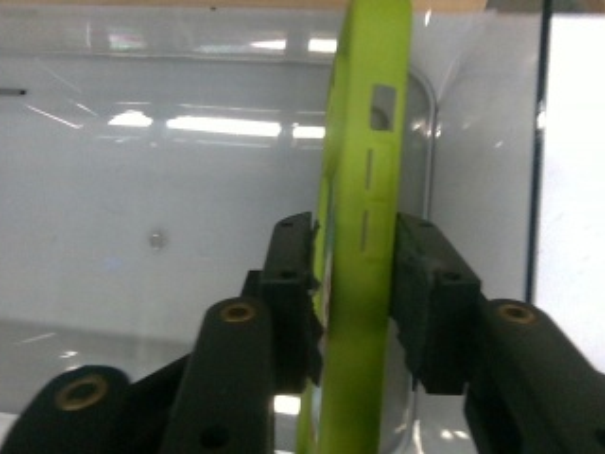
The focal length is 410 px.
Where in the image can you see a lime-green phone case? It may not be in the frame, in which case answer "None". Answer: (365, 114)
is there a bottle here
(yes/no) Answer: no
